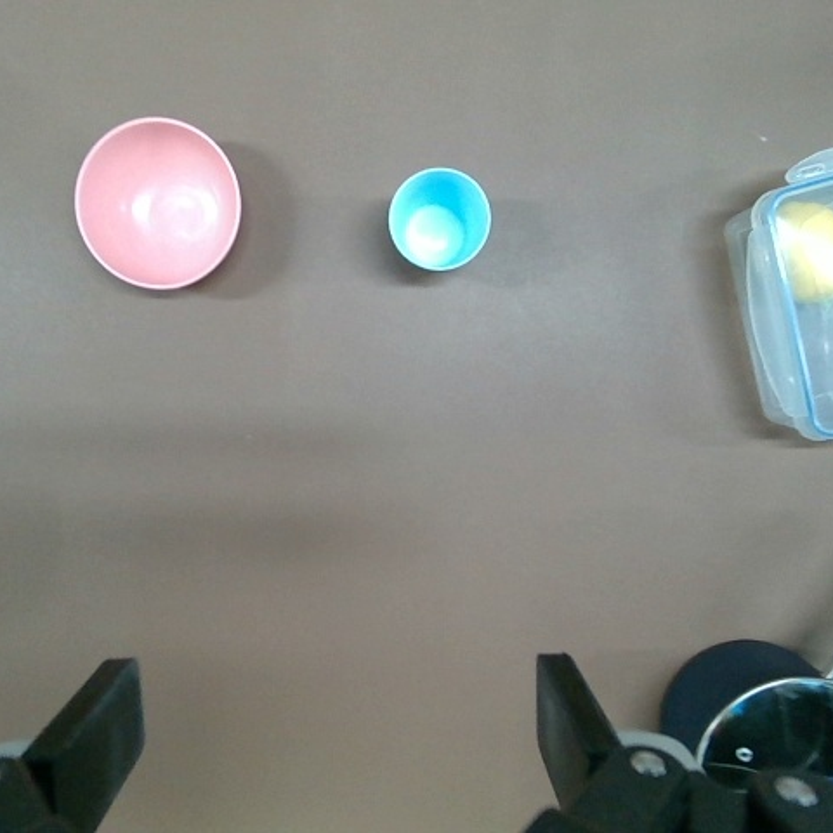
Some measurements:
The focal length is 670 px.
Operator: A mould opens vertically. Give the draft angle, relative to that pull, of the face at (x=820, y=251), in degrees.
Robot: 84 degrees
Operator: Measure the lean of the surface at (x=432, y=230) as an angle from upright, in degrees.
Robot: 88 degrees
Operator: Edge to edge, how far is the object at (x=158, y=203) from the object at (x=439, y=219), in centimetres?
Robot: 12cm
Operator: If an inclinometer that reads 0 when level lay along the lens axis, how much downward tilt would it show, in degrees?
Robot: 84 degrees
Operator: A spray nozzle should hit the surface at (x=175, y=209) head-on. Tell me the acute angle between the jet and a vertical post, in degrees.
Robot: 3 degrees
